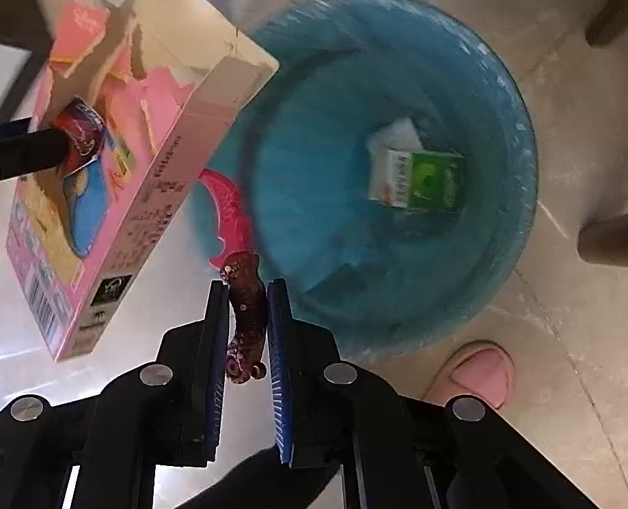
Find the distance between the pink slipper at (x=482, y=370) and the camera.
(A) 0.108 meters
(B) 0.480 meters
(C) 0.227 meters
(D) 0.051 meters
B
Find the distance between the pink curved toy knife at (x=229, y=210) and the camera.
(A) 0.133 meters
(B) 0.065 meters
(C) 0.031 meters
A
Find the distance between the box at (x=119, y=183) and the camera.
(A) 0.134 meters
(B) 0.065 meters
A
Find the distance between point (x=251, y=142) and the camera.
(A) 0.197 meters
(B) 0.350 meters
(C) 0.111 meters
B
Find the distance between point (x=565, y=226) and the camera.
(A) 0.452 meters
(B) 0.224 meters
A
